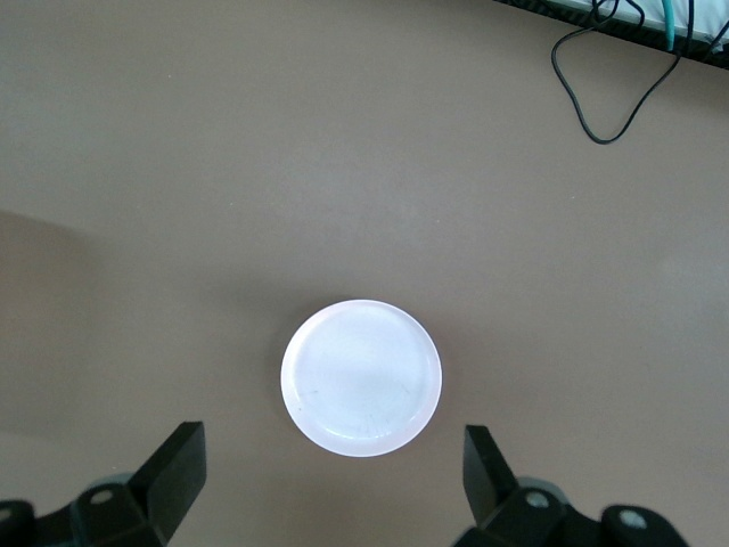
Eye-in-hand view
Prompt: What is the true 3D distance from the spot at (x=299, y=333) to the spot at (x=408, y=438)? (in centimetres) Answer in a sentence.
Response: The spot at (x=408, y=438) lies at a distance from the spot at (x=299, y=333) of about 17.7cm.

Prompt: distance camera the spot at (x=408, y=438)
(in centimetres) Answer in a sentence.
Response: The range from the camera to the spot at (x=408, y=438) is 51.4cm.

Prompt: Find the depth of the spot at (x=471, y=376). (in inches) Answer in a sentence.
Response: The estimated depth of the spot at (x=471, y=376) from the camera is 20.6in.

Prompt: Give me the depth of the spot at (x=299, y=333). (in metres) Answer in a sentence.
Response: The spot at (x=299, y=333) appears at a camera distance of 0.504m.

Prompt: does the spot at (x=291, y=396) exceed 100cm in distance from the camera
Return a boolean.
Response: false

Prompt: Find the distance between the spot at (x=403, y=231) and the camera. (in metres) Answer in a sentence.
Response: Looking through the camera, the spot at (x=403, y=231) is about 0.515m away.

